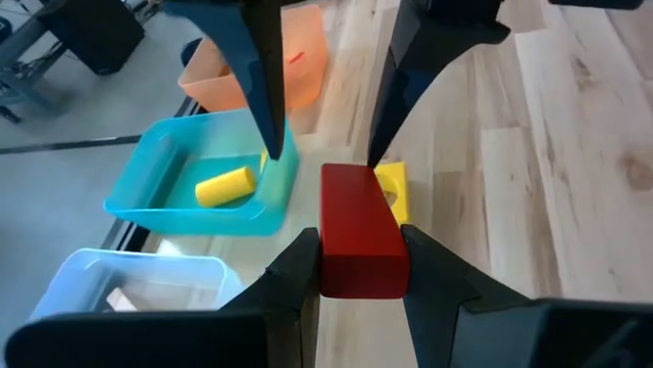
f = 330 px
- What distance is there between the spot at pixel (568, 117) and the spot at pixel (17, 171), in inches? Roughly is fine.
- about 129 inches
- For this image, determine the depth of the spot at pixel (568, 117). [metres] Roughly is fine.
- about 0.30 metres
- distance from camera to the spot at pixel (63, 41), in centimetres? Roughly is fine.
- about 266 centimetres
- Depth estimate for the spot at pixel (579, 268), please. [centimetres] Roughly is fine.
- about 23 centimetres
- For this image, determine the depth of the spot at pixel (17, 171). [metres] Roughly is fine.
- about 2.41 metres
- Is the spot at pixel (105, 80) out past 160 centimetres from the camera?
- yes
